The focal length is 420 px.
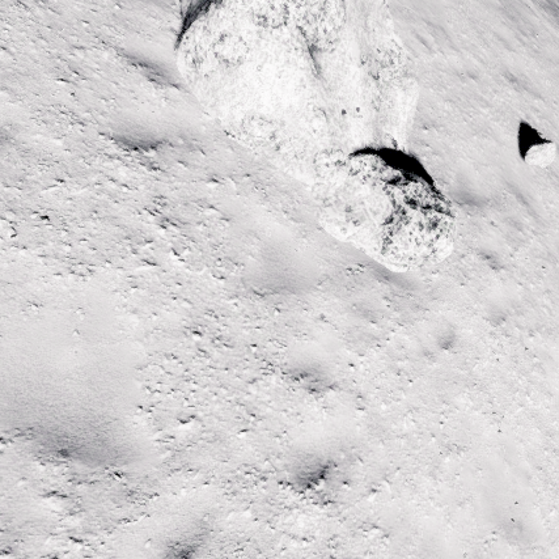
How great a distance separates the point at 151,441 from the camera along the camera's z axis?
3867 millimetres

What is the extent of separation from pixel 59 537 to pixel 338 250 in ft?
13.9

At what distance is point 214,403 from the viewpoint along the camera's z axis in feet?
13.9

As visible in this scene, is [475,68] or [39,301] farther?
[475,68]

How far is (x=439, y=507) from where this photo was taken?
498cm

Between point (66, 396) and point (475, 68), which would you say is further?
point (475, 68)

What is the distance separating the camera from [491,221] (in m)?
7.48

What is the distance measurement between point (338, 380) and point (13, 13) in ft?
17.2

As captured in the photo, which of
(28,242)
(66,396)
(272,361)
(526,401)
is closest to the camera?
(66,396)

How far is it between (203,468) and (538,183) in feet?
28.7

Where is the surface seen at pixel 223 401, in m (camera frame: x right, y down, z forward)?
(-0.56, 1.26, 4.29)

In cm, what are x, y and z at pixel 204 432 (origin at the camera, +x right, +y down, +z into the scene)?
(-72, 151, 410)

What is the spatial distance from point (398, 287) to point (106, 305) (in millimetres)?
3817

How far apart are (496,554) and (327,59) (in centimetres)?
700

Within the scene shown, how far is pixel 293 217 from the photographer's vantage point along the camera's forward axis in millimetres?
5574

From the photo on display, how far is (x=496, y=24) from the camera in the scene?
1007 cm

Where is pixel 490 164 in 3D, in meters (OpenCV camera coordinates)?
(4.16, -2.25, 8.06)

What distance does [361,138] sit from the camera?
6.00 metres

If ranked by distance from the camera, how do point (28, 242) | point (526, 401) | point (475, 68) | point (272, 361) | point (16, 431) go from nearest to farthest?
point (16, 431)
point (28, 242)
point (272, 361)
point (526, 401)
point (475, 68)

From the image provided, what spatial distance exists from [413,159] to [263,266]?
364cm

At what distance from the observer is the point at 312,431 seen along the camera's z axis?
4.60 metres

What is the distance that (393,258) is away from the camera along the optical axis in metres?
5.80

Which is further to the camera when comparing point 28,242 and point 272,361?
point 272,361
